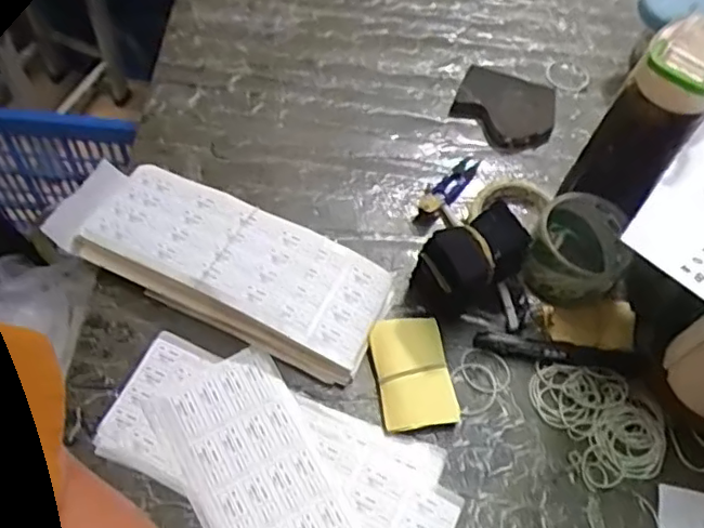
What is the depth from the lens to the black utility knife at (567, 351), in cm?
56.8
